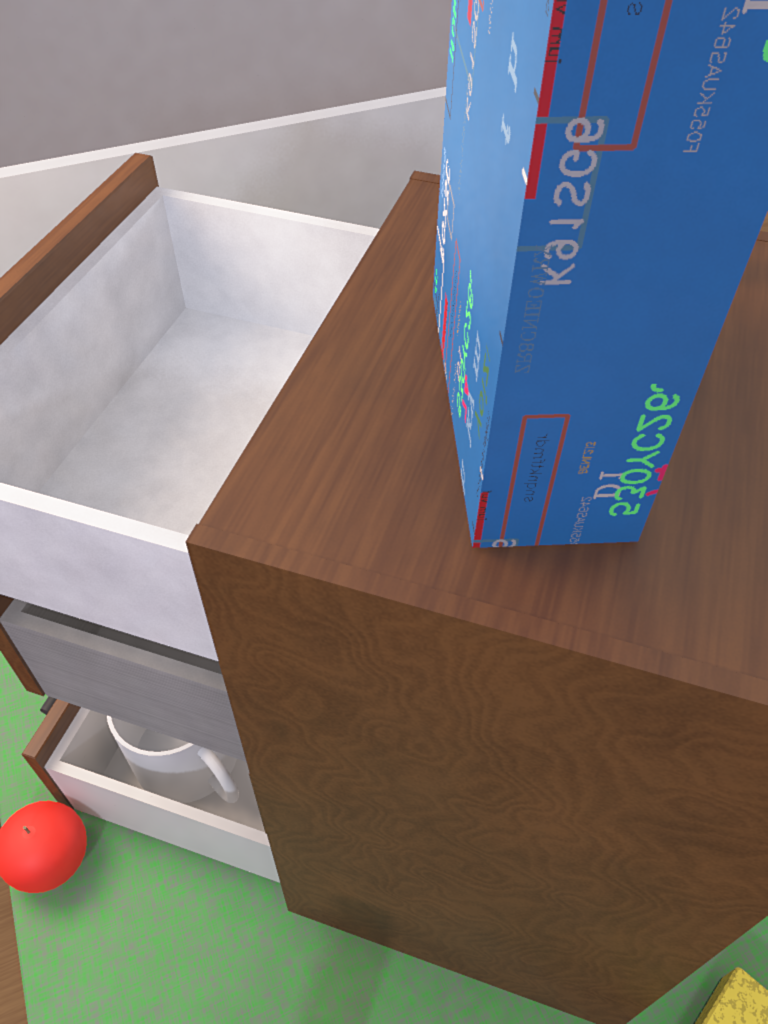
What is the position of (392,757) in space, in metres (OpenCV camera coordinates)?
(0.004, 0.111, 0.379)

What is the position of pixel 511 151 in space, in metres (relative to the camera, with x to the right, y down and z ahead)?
(0.032, -0.089, 0.208)

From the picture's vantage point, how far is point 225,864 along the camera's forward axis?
68.1 centimetres

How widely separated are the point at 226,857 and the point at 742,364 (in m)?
0.527

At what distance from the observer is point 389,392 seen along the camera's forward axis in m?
0.351

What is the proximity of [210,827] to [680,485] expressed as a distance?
448 mm

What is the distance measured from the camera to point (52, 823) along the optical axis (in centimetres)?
64.2

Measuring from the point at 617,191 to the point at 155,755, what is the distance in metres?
0.552

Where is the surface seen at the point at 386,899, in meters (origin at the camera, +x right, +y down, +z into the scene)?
(0.002, 0.254, 0.548)

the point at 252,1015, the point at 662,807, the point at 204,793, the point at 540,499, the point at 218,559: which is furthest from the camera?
the point at 204,793

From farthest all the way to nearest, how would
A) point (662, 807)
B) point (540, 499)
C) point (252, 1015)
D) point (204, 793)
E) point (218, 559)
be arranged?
point (204, 793)
point (252, 1015)
point (662, 807)
point (218, 559)
point (540, 499)

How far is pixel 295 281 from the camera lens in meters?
0.524

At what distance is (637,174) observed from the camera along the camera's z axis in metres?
0.192

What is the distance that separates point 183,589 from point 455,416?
13.7 cm

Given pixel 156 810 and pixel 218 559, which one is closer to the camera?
pixel 218 559

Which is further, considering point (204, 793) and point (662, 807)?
point (204, 793)

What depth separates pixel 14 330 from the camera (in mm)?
423

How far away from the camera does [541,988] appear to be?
0.588 m

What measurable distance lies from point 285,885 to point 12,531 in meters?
0.363

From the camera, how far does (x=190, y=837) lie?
649 millimetres

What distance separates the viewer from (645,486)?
0.277 m

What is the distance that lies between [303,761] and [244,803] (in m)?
0.318
